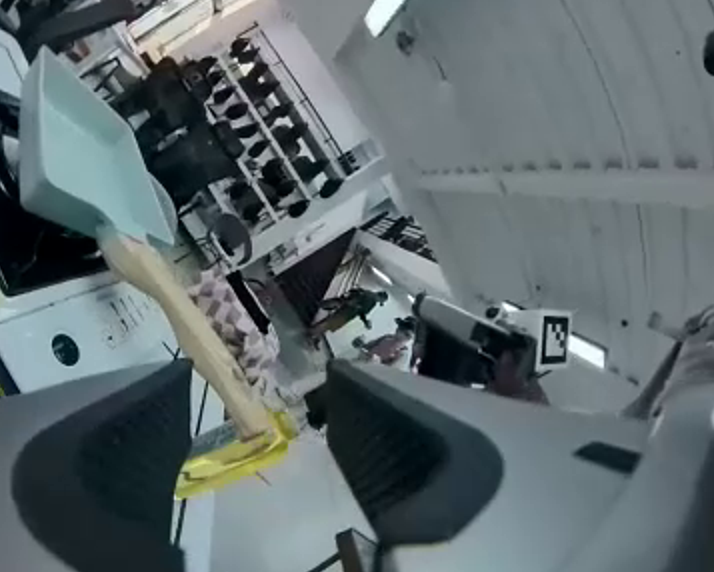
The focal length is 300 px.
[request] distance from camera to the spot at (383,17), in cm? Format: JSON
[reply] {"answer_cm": 177.1}
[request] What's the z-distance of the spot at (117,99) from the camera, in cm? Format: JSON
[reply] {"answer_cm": 139.0}
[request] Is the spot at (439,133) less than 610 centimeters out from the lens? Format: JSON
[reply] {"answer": true}
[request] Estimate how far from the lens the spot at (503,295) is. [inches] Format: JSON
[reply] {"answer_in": 158.0}
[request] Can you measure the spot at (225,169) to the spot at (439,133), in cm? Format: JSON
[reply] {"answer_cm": 220.7}
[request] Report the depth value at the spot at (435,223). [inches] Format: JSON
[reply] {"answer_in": 167.3}
